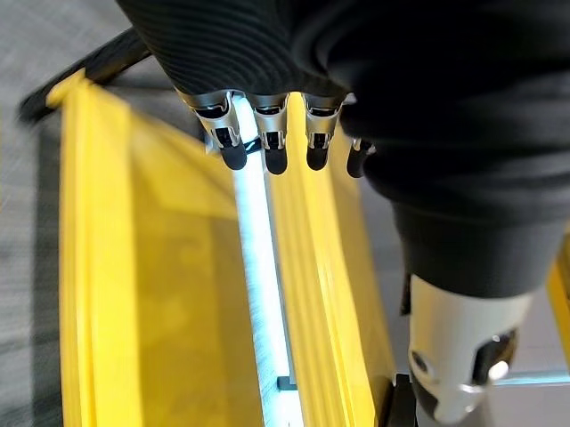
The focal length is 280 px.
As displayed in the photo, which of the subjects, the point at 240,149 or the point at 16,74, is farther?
the point at 16,74

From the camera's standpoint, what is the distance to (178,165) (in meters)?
0.566

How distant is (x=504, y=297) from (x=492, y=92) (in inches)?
1.81

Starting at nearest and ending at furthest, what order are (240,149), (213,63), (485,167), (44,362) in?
1. (485,167)
2. (213,63)
3. (240,149)
4. (44,362)

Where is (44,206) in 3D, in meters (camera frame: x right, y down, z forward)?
(-0.452, -0.042, 0.511)

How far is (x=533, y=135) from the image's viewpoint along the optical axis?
45 mm

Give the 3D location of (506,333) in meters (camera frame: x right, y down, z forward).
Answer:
(0.056, 0.027, 0.073)

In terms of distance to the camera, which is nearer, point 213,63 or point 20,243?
point 213,63

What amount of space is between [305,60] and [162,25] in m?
0.036

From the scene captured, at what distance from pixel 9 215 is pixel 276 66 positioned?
0.613m

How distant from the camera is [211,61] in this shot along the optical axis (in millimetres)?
76

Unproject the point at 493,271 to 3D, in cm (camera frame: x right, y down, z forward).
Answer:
(4.4, 0.9, 6.1)

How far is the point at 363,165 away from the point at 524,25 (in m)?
0.037

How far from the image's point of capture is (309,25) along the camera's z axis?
2.10 inches

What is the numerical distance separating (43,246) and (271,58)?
2.028 feet

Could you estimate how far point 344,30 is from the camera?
0.051 metres

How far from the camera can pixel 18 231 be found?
0.473 meters

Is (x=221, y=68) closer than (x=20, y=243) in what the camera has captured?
Yes

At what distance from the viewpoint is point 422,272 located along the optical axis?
0.071 meters

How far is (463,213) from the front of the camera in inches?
2.12

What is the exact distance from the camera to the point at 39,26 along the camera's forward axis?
0.547 metres

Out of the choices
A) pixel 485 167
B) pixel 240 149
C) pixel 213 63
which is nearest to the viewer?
pixel 485 167

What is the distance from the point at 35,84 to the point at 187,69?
26.83 inches
